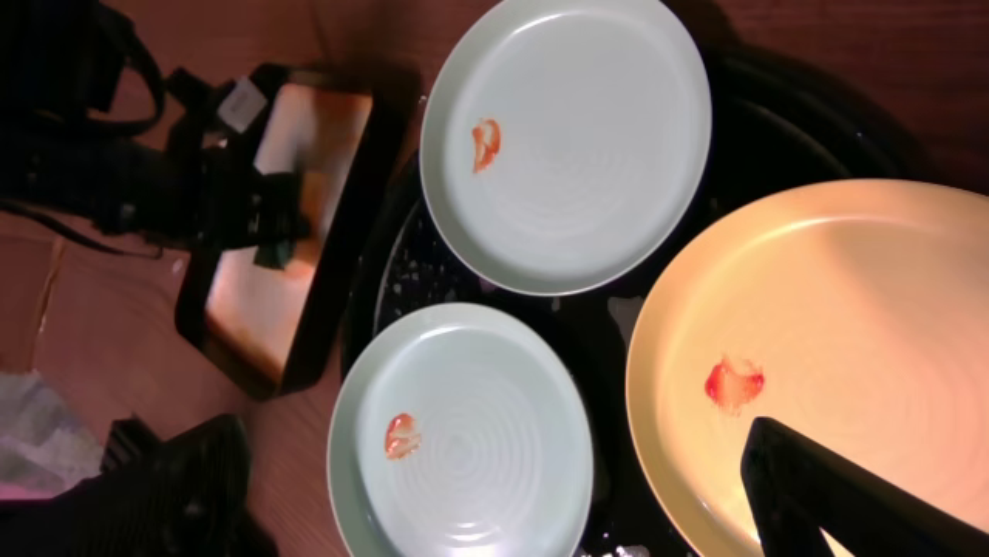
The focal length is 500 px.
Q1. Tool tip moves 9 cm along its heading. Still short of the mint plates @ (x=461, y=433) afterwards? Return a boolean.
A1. True

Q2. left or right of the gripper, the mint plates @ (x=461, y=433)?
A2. Left.

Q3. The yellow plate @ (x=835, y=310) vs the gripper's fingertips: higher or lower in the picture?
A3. Higher.

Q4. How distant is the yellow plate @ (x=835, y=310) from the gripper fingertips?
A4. approx 20.2 cm

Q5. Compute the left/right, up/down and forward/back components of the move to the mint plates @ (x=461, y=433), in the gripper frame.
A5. Left by 2.0 cm, down by 15.6 cm, forward by 18.1 cm.

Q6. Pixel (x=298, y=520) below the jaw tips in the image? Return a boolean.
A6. True.

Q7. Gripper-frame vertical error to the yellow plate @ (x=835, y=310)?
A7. Down by 3.5 cm.

